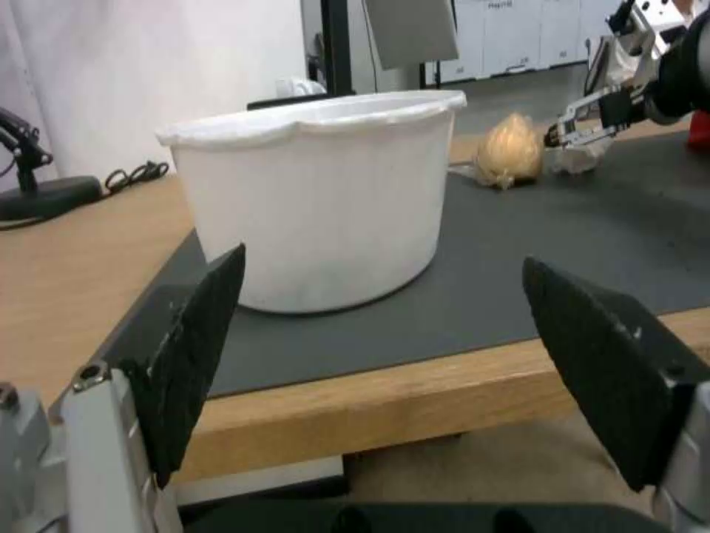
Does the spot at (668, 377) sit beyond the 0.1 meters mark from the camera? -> No
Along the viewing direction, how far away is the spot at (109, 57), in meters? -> Roughly 0.708 meters
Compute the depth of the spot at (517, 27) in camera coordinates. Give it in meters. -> Roughly 2.696 meters
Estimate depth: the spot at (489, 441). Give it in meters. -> Roughly 1.162 meters
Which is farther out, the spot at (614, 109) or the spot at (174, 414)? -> The spot at (614, 109)
